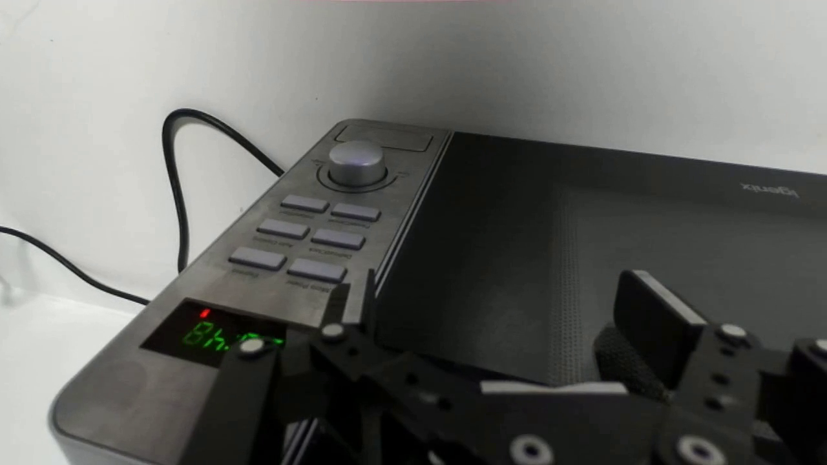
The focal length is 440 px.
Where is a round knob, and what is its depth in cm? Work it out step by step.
Pixel: (357, 159)
Edge pixels: (330, 164), (384, 162)
Apparent size = sqrt((384 - 330)^2 + (164 - 162)^2) = 54 px
Real size ≈ 2.9 cm
Distance = focal length * real size / apparent size = 440 * 2.9 / 54 = 23.6 cm
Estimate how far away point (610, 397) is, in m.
0.086
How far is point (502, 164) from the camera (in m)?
0.268
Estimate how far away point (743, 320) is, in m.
0.170
